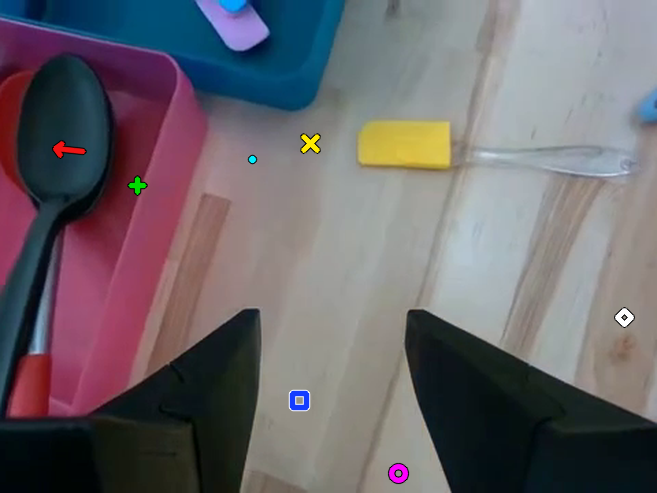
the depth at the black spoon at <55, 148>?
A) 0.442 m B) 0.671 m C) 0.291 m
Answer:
C)
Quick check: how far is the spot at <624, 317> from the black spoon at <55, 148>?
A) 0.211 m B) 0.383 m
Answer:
B)
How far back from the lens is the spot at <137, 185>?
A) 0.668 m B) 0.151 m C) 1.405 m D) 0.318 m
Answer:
D)
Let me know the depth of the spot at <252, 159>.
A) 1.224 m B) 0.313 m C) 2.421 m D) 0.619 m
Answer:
B)
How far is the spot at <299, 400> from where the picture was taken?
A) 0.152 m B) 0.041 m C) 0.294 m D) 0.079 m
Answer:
C)
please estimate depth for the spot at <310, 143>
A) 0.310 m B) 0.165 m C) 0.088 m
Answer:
A)
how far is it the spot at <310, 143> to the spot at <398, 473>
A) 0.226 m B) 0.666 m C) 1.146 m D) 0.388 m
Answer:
A)
